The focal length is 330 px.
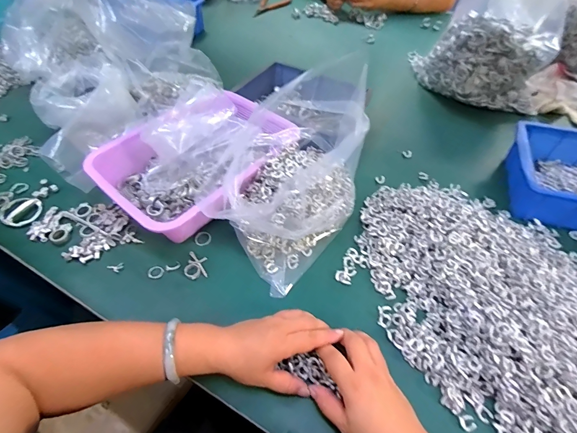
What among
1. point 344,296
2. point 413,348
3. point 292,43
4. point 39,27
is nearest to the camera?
point 413,348

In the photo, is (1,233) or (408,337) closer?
(408,337)

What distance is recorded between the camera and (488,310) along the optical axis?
40.1cm

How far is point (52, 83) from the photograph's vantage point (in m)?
0.632

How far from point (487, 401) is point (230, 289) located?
0.326m

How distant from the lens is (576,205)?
491 mm

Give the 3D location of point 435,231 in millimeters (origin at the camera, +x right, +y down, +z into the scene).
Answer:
(209, 22, 486)

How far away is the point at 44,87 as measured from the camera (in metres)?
0.618

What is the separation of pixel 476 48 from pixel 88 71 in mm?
778

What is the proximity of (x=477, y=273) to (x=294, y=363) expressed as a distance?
25.9 centimetres

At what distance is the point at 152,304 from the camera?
446mm

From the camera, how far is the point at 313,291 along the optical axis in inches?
18.00

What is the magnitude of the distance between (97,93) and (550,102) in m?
0.880

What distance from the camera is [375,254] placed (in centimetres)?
49.0

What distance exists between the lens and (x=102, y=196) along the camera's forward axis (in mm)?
557

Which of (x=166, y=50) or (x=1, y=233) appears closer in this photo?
(x=1, y=233)

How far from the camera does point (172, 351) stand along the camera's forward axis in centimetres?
34.1

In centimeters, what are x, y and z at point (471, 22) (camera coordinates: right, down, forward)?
(35.4, -37.7, 66.4)

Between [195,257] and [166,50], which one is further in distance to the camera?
[166,50]

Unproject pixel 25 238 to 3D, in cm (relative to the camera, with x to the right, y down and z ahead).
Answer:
(-40.6, 3.4, 49.4)

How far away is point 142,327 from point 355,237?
12.56 inches

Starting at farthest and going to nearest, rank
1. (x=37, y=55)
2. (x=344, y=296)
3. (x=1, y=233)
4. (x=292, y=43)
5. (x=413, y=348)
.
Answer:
(x=292, y=43) → (x=37, y=55) → (x=1, y=233) → (x=344, y=296) → (x=413, y=348)

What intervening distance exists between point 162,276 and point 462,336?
39.3 cm
